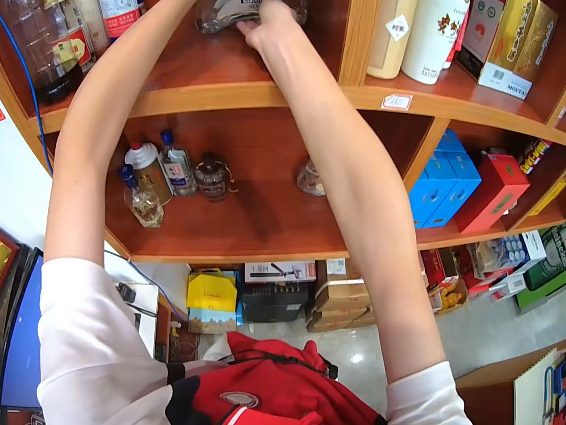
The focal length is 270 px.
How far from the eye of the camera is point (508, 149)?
73.5 cm

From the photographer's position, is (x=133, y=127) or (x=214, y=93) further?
(x=133, y=127)

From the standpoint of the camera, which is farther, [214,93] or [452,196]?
[452,196]

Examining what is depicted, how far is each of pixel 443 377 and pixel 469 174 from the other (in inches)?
23.67

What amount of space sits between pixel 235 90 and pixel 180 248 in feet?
1.687

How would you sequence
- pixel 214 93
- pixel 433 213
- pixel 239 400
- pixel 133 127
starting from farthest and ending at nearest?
pixel 433 213
pixel 133 127
pixel 214 93
pixel 239 400

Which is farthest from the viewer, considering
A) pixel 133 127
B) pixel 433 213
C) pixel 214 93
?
pixel 433 213

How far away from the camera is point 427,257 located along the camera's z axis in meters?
1.242

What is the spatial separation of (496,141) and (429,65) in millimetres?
680

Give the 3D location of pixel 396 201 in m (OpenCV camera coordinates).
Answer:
(0.103, -0.009, 0.231)

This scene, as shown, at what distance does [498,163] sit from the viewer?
590 mm

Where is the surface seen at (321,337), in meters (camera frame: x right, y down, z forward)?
(0.250, 0.773, 1.562)

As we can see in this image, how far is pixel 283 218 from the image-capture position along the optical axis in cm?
76.1

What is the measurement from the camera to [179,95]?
0.940 feet

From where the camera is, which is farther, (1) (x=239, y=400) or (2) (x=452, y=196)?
(2) (x=452, y=196)

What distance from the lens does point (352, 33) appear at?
9.48 inches

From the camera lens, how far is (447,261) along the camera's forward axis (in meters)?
1.152

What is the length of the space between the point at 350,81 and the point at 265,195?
0.545 m

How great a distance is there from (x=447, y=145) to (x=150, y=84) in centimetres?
72.8

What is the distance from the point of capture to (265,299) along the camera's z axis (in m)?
1.153

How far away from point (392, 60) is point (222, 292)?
48.18 inches

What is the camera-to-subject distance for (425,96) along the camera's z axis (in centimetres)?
31.3

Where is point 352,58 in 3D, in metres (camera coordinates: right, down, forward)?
(0.082, -0.172, 0.266)
